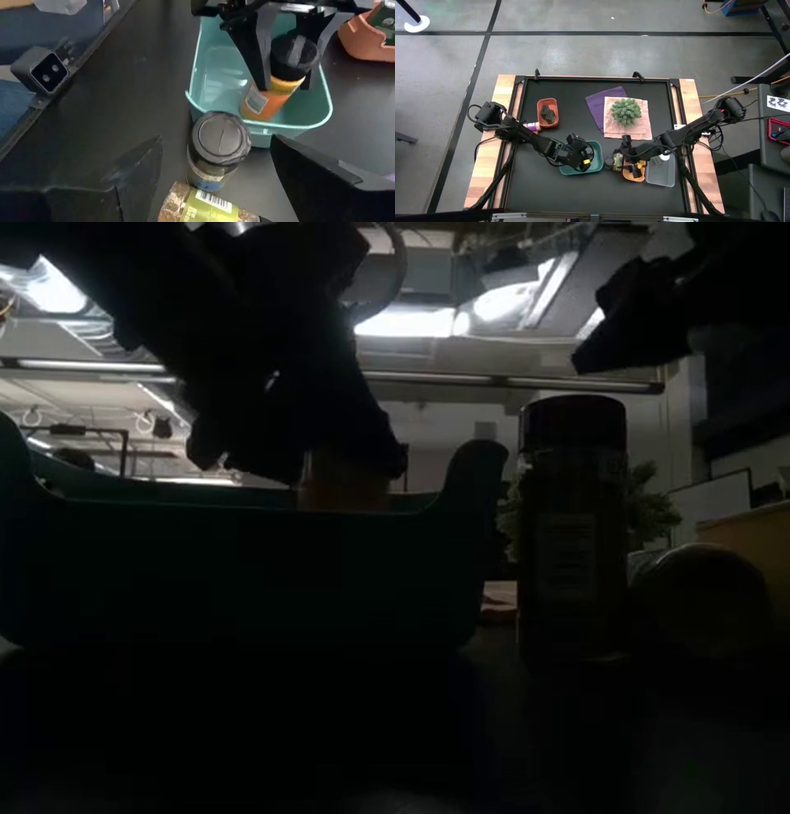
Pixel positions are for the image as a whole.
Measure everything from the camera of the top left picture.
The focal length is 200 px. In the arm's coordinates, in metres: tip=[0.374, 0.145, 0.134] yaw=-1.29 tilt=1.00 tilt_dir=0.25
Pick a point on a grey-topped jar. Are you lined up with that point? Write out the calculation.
Grey-topped jar: pixel (219, 145)
Where the gripper would land, going straight down: (209, 169)
Offset right in the image ≈ 0.006 m
Offset up in the image ≈ 0.014 m
Image right, in the arm's axes = (cos(yaw), sin(yaw)) = (cos(-1.29), sin(-1.29)) = (0.277, -0.961)
Image up, in the arm's axes = (-sin(yaw), cos(yaw)) = (0.961, 0.277)
Move = offset right * image right + offset up * image up = 0.006 * (0.277, -0.961) + 0.014 * (0.961, 0.277) = (0.015, -0.002) m
Goal = tip + move = (0.374, 0.145) + (0.015, -0.002) = (0.389, 0.143) m
Length of the move = sqrt(0.015^2 + (-0.002)^2) = 0.015 m
Lined up (within 0.02 m)? 0.015 < 0.02, so yes
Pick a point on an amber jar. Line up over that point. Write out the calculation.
Amber jar: pixel (197, 206)
Where the gripper would land, going straight down: (209, 169)
Offset right in the image ≈ -0.006 m
Offset up in the image ≈ -0.014 m
Image right, in the arm's axes = (cos(yaw), sin(yaw)) = (cos(-1.29), sin(-1.29)) = (0.277, -0.961)
Image up, in the arm's axes = (-sin(yaw), cos(yaw)) = (0.961, 0.277)
Move = offset right * image right + offset up * image up = -0.006 * (0.277, -0.961) + (-0.014) * (0.961, 0.277) = (-0.015, 0.002) m
Goal = tip + move = (0.374, 0.145) + (-0.015, 0.002) = (0.359, 0.147) m
Length of the move = sqrt((-0.015)^2 + 0.002^2) = 0.015 m
Lined up before the move (within 0.02 m)? 0.015 < 0.02, so yes
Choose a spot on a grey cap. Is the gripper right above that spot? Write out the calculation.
Grey cap: pixel (289, 60)
Where the gripper would land, going straight down: (209, 169)
Offset right in the image ≈ 0.073 m
Offset up in the image ≈ 0.094 m
Image right, in the arm's axes = (cos(yaw), sin(yaw)) = (cos(-1.29), sin(-1.29)) = (0.277, -0.961)
Image up, in the arm's axes = (-sin(yaw), cos(yaw)) = (0.961, 0.277)
Move = offset right * image right + offset up * image up = 0.073 * (0.277, -0.961) + 0.094 * (0.961, 0.277) = (0.111, -0.044) m
Goal = tip + move = (0.374, 0.145) + (0.111, -0.044) = (0.485, 0.101) m
Length of the move = sqrt(0.111^2 + (-0.044)^2) = 0.119 m
Lined up (within 0.02 m)? 0.119 >= 0.02, so no
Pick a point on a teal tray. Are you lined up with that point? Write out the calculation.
Teal tray: pixel (213, 68)
Where the gripper would land, going straight down: (209, 169)
Offset right in the image ≈ 0.021 m
Offset up in the image ≈ 0.194 m
Image right, in the arm's axes = (cos(yaw), sin(yaw)) = (cos(-1.29), sin(-1.29)) = (0.277, -0.961)
Image up, in the arm's axes = (-sin(yaw), cos(yaw)) = (0.961, 0.277)
Move = offset right * image right + offset up * image up = 0.021 * (0.277, -0.961) + 0.194 * (0.961, 0.277) = (0.192, 0.034) m
Goal = tip + move = (0.374, 0.145) + (0.192, 0.034) = (0.566, 0.179) m
Length of the move = sqrt(0.192^2 + 0.034^2) = 0.195 m
Lined up (within 0.02 m)? 0.195 >= 0.02, so no
